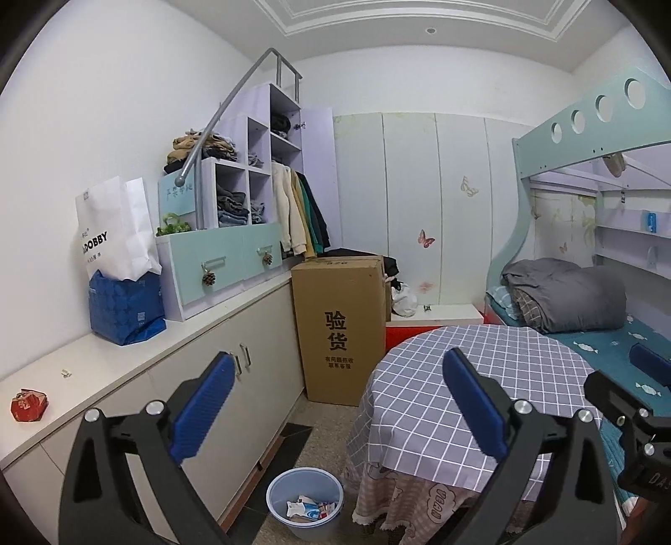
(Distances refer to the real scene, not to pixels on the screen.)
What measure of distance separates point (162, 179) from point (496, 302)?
7.065ft

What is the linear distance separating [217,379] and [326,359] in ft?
4.38

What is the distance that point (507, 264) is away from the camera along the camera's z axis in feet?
5.34

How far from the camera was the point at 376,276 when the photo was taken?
120.3cm

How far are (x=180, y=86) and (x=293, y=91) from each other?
105.6 centimetres

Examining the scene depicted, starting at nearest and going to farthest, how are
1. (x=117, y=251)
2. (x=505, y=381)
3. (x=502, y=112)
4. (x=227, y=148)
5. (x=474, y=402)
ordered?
(x=474, y=402), (x=505, y=381), (x=117, y=251), (x=227, y=148), (x=502, y=112)

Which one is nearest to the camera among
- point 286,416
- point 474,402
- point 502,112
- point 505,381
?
point 474,402

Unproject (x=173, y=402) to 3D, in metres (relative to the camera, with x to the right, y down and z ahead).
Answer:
(-0.057, 0.043, 0.070)

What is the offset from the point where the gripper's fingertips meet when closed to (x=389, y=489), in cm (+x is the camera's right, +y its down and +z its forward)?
(11.3, 41.6, 28.2)

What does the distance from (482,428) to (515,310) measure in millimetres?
1668

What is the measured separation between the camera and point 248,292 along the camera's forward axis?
1.08m

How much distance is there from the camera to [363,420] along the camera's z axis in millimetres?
564

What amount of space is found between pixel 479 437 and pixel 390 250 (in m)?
1.84

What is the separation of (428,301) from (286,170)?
136.7cm

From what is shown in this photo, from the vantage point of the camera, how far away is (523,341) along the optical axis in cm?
58.5

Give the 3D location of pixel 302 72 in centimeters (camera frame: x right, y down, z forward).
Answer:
(-29.9, -176.9, 165.9)

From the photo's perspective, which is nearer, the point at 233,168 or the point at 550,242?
the point at 233,168

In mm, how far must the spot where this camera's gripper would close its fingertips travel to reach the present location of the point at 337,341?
1229

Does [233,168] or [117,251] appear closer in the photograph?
[117,251]

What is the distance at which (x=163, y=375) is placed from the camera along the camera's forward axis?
1.764 feet

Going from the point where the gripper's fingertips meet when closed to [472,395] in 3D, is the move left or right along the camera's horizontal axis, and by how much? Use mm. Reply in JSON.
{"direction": "right", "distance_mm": 50}

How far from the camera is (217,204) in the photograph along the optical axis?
95.0 cm

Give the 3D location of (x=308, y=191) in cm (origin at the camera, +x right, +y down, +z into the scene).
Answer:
(-18.7, -58.5, 163.1)

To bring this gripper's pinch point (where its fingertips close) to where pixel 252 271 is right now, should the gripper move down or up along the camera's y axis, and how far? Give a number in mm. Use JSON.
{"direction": "up", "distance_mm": 75}

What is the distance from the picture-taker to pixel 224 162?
0.95 meters

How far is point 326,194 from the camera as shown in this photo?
5.894 feet
